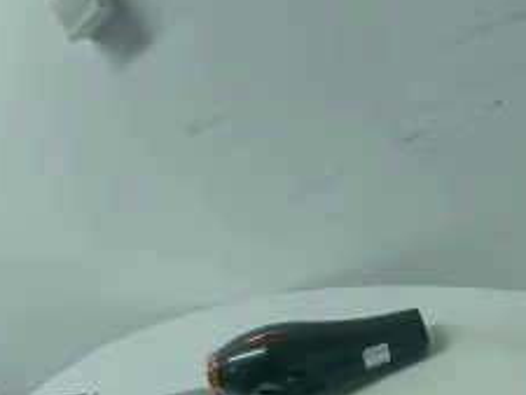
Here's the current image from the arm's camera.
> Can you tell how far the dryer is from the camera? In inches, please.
13.8 inches
